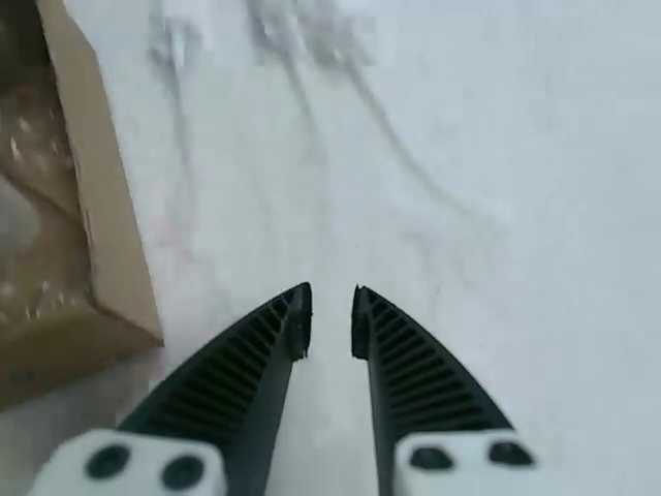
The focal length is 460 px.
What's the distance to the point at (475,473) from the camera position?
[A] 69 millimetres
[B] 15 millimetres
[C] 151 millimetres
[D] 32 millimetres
A
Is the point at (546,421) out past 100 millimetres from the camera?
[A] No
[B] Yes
B
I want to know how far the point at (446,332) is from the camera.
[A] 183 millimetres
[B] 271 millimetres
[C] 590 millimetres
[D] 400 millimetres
A
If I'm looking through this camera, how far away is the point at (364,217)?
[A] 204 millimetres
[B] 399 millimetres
A
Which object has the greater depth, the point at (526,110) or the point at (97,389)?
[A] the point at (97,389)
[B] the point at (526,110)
B
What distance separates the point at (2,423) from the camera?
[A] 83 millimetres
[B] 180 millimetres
B
